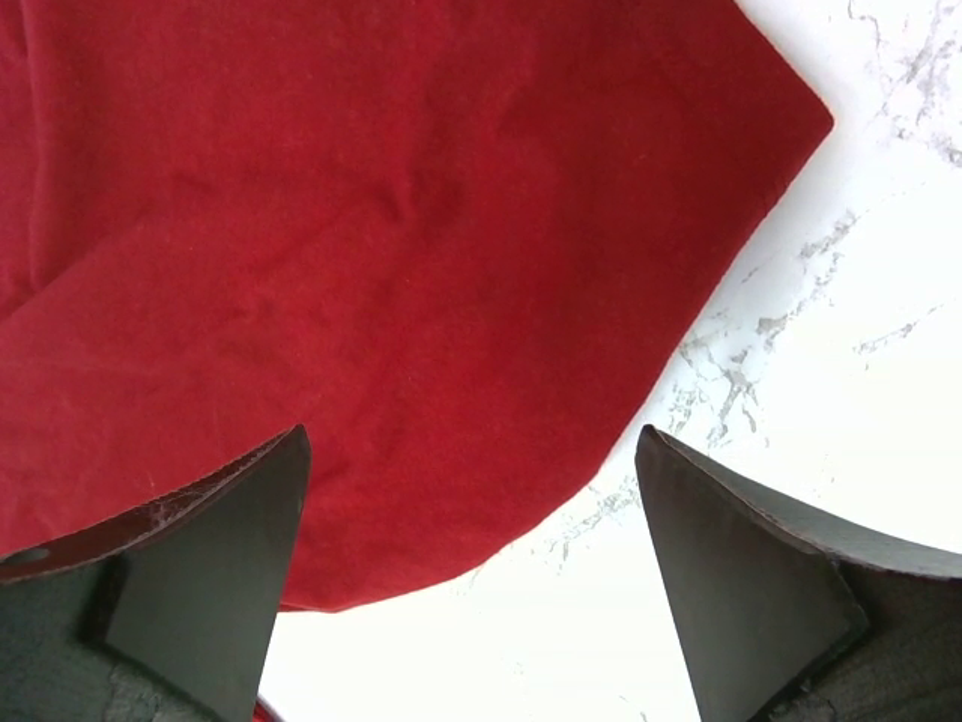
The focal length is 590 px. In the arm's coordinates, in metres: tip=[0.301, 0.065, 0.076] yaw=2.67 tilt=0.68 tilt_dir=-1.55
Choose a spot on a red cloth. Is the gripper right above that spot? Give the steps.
Red cloth: at (429, 232)
Going straight down, the gripper lands at: (535, 377)
Gap right in the picture ≈ -0.038 m
Gap up in the picture ≈ 0.049 m
Picture right, in the arm's axes = (cos(yaw), sin(yaw)) = (cos(2.67), sin(2.67)) = (-0.891, 0.454)
Picture up, in the arm's axes = (-sin(yaw), cos(yaw)) = (-0.454, -0.891)
Move = gap right × picture right + gap up × picture up = -0.038 × (-0.891, 0.454) + 0.049 × (-0.454, -0.891) = (0.012, -0.061) m
Goal = tip + move = (0.301, 0.065) + (0.012, -0.061) = (0.313, 0.004) m
Distance to move = √(0.012² + (-0.061)²) = 0.062 m
Lined up (within 0.02 m)? 0.062 ≥ 0.02, so no
